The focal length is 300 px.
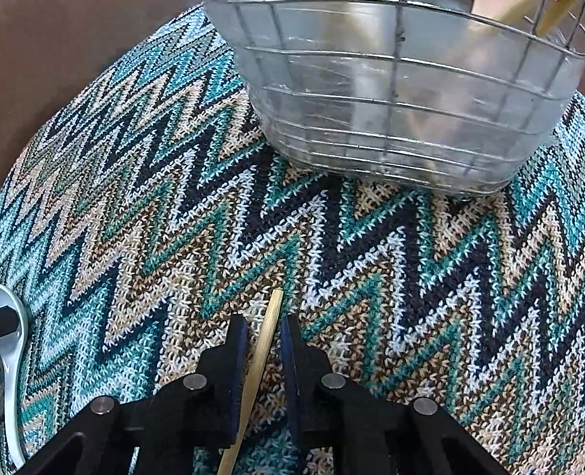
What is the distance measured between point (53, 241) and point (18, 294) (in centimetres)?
5.4

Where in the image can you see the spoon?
[12,368]

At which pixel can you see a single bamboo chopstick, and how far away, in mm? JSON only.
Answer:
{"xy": [273, 310], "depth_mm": 122}

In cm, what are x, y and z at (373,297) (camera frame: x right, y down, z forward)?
(3.4, 2.5, 12.1)

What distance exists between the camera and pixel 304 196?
5.61 inches

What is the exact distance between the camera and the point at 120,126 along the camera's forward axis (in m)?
0.19

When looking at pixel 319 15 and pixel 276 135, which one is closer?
pixel 319 15

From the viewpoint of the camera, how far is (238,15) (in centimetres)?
7.2

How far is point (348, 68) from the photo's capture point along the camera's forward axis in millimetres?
82

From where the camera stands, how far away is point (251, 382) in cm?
11.2

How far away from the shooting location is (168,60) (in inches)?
8.34

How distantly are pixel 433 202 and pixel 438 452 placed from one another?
0.11 metres

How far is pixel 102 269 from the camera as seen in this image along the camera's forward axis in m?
0.14

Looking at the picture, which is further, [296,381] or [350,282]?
[350,282]

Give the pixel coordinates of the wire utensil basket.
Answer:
(402, 109)

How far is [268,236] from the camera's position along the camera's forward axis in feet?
0.45

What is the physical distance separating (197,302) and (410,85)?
4.83 inches

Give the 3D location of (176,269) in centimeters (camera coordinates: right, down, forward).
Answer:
(-5.6, 1.5, 13.8)

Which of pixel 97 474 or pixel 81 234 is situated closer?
pixel 97 474

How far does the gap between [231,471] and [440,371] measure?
9.7 cm
